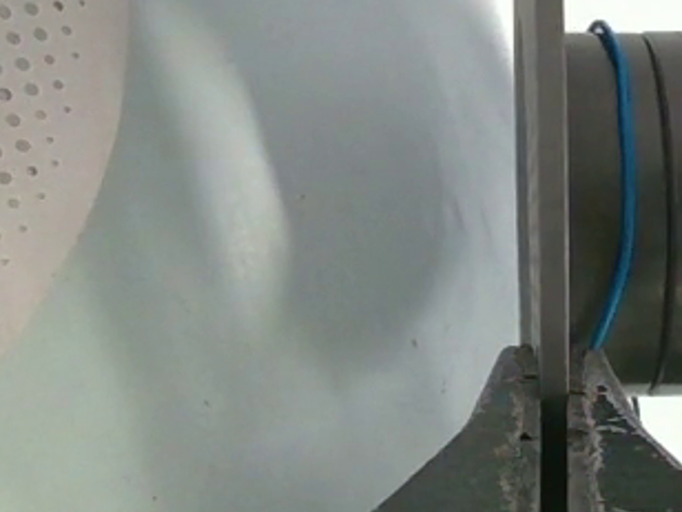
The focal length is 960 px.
**Question:** I'd like the distance from the camera to the surface at (122, 280).
**Answer:** Approximately 26cm.

**Question:** What's the length of the vector from the surface at (373, 490) to the surface at (122, 280)?
**Answer:** Approximately 10cm.

**Question:** Depth to the surface at (151, 25), please.
**Answer:** Depth: 27cm.

**Question:** What distance separates the surface at (311, 309) from the camera?
**Answer:** The surface at (311, 309) sits about 29cm away.

**Question:** I'd like the distance from the camera to the surface at (288, 67).
**Answer:** Estimated at 29cm.

**Question:** What is the depth value of the surface at (233, 444)?
**Answer:** I'd estimate 27cm.

**Question:** Please tell me the depth of the surface at (386, 60) as seen from the camera.
**Answer:** I'd estimate 31cm.

